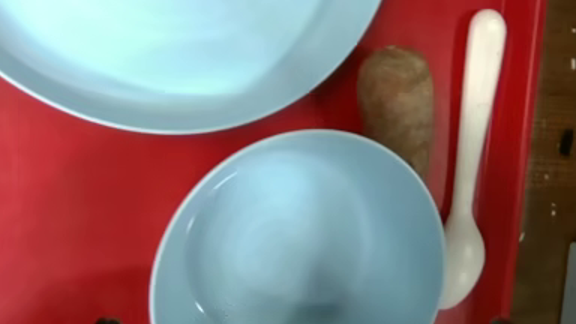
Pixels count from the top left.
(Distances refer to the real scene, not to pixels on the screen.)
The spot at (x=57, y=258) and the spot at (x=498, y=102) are 22.4 cm apart.
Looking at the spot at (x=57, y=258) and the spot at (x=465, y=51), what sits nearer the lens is the spot at (x=57, y=258).
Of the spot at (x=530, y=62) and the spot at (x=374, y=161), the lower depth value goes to the spot at (x=374, y=161).
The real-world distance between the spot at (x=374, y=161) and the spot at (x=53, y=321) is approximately 14.9 cm.
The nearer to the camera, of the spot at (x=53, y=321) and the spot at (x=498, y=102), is the spot at (x=53, y=321).
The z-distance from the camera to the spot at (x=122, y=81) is 19.7 cm.
